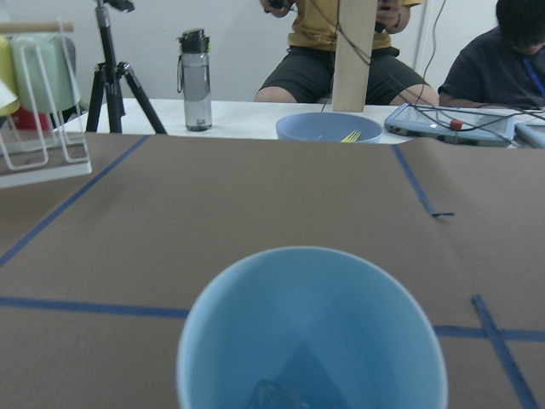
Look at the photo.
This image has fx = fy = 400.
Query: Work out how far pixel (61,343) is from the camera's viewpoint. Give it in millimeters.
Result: 285 mm.
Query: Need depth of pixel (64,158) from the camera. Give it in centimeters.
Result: 58.7 cm.
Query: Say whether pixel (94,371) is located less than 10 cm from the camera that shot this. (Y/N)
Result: N.
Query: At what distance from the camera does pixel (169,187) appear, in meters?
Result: 0.518 m.
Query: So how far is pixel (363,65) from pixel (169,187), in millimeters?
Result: 769 mm.
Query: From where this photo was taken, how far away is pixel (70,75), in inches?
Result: 19.9 in.
